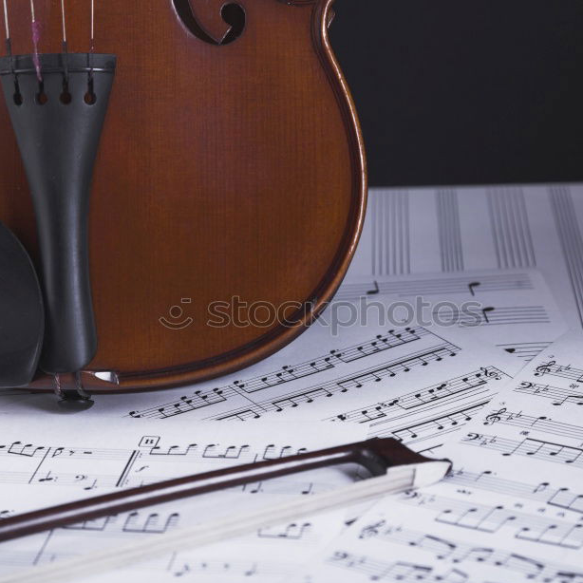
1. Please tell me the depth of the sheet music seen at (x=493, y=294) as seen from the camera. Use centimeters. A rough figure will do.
Around 63 cm.
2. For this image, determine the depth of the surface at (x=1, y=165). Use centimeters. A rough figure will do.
Maybe 52 cm.
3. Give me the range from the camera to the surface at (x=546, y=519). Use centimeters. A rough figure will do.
Depth: 48 cm.
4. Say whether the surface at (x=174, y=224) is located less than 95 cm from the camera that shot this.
Yes.
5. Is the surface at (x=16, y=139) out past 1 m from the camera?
No.
